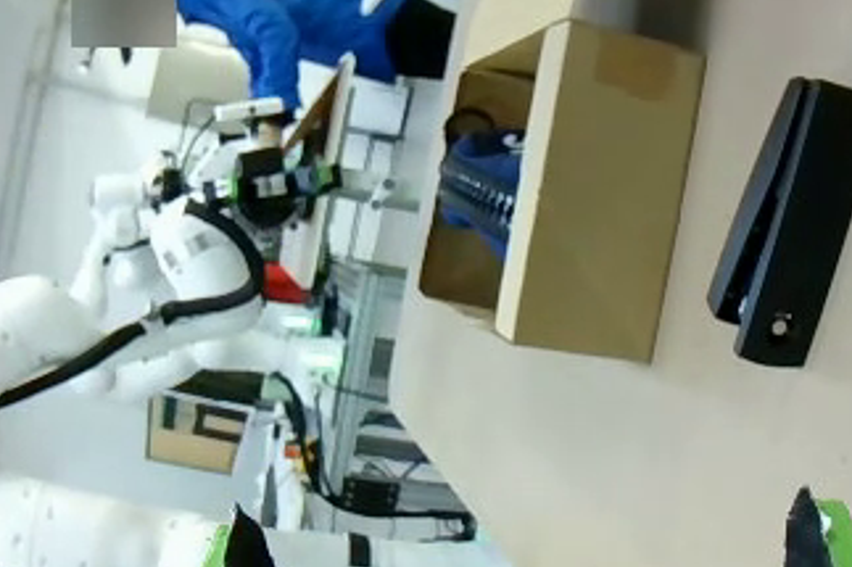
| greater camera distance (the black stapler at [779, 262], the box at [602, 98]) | box |
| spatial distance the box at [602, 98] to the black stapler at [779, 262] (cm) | 16.8 |
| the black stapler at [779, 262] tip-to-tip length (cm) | 12.1 |
